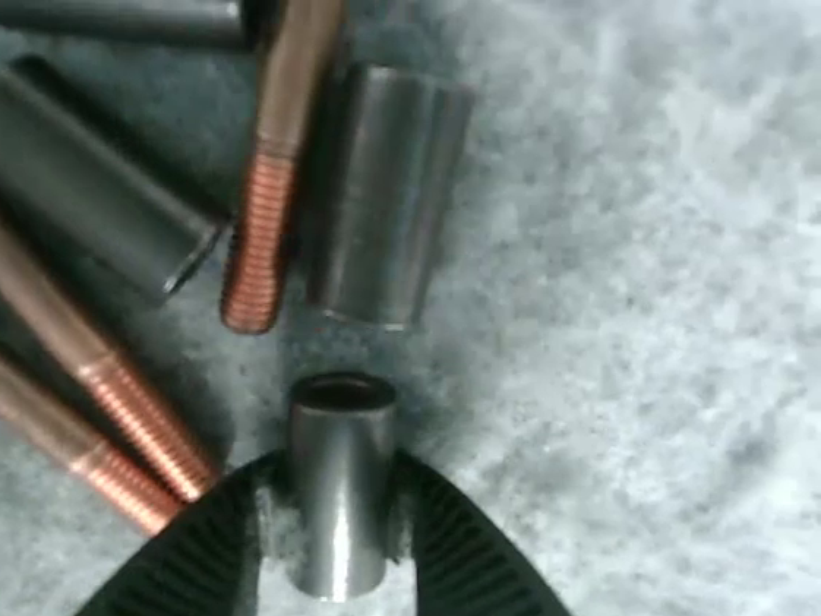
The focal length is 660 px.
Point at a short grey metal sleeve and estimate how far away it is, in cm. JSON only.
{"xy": [397, 135], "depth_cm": 10.2}
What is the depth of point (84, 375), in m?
0.120
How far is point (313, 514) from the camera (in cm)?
11.1
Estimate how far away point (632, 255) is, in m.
0.125
